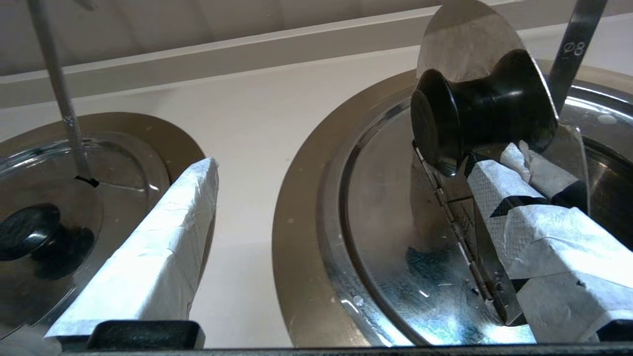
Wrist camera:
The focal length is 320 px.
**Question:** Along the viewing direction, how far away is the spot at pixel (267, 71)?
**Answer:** ~33.0 centimeters

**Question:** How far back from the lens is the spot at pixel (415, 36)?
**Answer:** ~31.5 centimeters

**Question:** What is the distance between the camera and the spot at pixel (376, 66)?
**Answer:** ~31.5 centimeters

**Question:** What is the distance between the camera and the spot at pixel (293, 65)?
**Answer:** ~32.7 centimeters

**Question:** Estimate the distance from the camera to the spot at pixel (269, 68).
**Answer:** ~33.1 centimeters

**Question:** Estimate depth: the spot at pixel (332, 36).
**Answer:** ~30.9 centimeters

